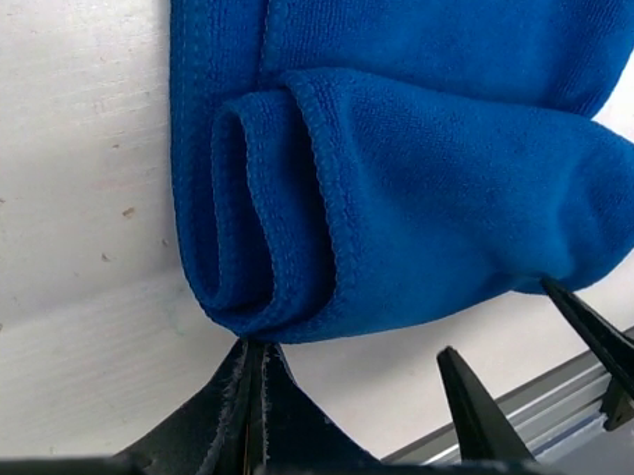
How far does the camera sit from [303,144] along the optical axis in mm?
136

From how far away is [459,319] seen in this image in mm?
262

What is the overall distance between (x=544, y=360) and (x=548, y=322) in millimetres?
35

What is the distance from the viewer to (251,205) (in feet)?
0.464

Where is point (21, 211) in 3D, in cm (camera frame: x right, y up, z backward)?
(-7.7, 0.7, -13.7)

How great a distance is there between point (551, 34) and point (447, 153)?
0.224 feet

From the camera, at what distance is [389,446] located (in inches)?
11.44

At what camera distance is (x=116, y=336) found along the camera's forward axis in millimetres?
170

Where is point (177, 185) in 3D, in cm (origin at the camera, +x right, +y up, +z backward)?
(-3.8, 1.4, -14.8)

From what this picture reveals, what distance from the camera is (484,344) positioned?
0.287 meters

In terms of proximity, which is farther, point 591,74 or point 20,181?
point 591,74

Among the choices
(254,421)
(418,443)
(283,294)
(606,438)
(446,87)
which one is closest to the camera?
(254,421)

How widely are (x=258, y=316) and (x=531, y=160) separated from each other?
0.092m

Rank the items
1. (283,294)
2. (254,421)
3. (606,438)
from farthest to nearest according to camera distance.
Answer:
(606,438), (283,294), (254,421)

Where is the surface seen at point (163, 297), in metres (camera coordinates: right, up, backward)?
(-0.049, -0.019, -0.172)

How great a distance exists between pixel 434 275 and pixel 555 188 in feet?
0.158

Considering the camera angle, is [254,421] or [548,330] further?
[548,330]

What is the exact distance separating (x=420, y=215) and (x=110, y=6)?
94 mm

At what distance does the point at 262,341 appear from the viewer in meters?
0.136

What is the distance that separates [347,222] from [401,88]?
0.039 meters

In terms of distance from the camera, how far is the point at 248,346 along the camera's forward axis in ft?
0.436

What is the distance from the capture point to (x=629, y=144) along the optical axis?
0.183 m

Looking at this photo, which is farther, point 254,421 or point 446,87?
point 446,87
